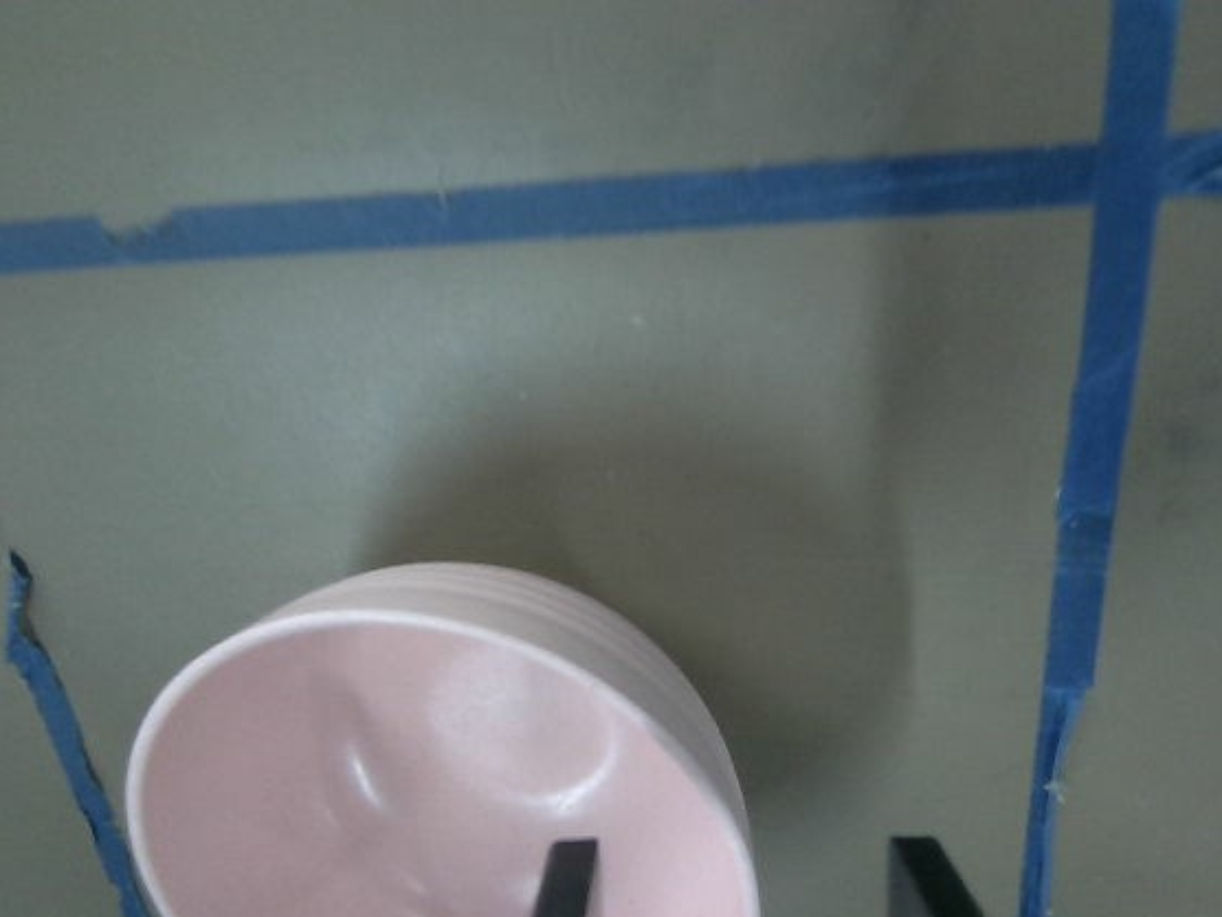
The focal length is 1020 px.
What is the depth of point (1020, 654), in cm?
21.0
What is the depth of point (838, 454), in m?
0.20
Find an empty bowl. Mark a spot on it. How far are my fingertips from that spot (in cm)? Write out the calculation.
Where the fingertips would meet: pixel (744, 898), depth: about 16.0 cm
Empty bowl: pixel (381, 814), depth: about 24.3 cm
Ahead = object depth - fingertip depth = 24.3 - 16.0 = 8.3 cm
Right of the fingertips: about -8.0 cm
Down from the fingertips: about 1.0 cm
Distance = sqrt(ahead^2 + right^2 + down^2) = sqrt(8.3^2 + (-8.0)^2 + 1.0^2) = 11.6 cm
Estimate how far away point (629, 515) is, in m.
0.21
